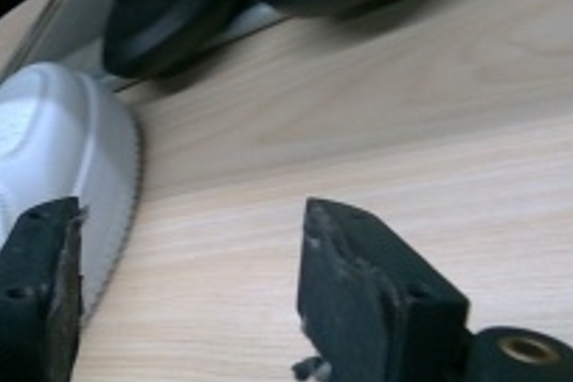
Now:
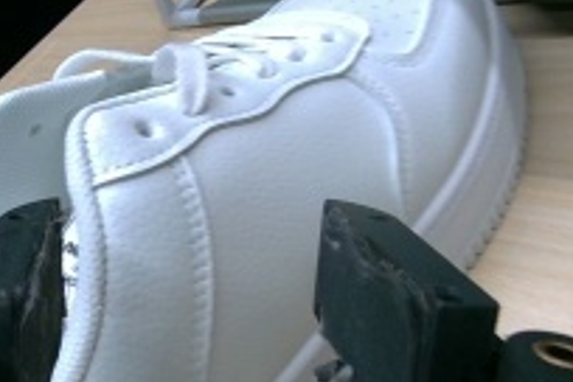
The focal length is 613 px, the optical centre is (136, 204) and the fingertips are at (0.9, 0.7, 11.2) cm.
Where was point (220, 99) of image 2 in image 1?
out of view
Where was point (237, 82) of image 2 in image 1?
out of view
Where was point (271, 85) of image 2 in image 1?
out of view
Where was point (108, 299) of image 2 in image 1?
out of view
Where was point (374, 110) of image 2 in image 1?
out of view
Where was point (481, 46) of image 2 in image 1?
[78, 127]
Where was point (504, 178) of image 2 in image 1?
[116, 212]
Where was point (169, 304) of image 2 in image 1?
out of view
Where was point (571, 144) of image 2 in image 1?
[166, 172]
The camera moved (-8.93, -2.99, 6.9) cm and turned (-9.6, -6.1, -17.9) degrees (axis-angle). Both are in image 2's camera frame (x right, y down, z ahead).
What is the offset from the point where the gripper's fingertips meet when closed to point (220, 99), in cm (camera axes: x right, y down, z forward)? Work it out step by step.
Same point in image 1: out of view, so can't triangulate
Depth ≈ 15.0 cm
Right of the camera = (x - centre x) * depth / focal length = (220 - 136) * 15.0 / 613 = 2.1 cm
Down from the camera = (y - centre y) * depth / focal length = (99 - 204) * 15.0 / 613 = -2.6 cm
Offset = (right, down, depth) - fingertips = (2.1, -2.6, 15.0) - (0.9, 0.7, 11.2) = (1.2, -3.3, 3.8) cm
Between the fingers? no
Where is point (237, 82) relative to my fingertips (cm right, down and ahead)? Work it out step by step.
Same point in image 1: out of view, so can't triangulate
Depth ≈ 15.9 cm
Right of the camera = (x - centre x) * depth / focal length = (237 - 136) * 15.9 / 613 = 2.6 cm
Down from the camera = (y - centre y) * depth / focal length = (82 - 204) * 15.9 / 613 = -3.2 cm
Offset = (right, down, depth) - fingertips = (2.6, -3.2, 15.9) - (0.9, 0.7, 11.2) = (1.7, -3.9, 4.7) cm
Between the fingers? no
